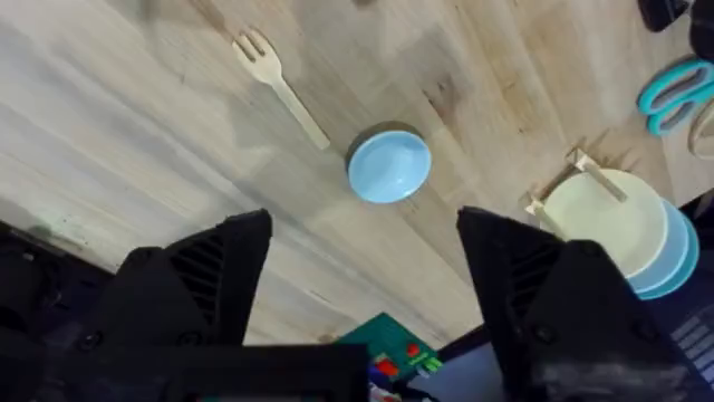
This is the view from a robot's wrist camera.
* **farther target (the pale wooden fork seen at <257, 54>, the light-blue round plate seen at <391, 161>):** the light-blue round plate
* **the light-blue round plate seen at <391, 161> width estimate:** 8 cm
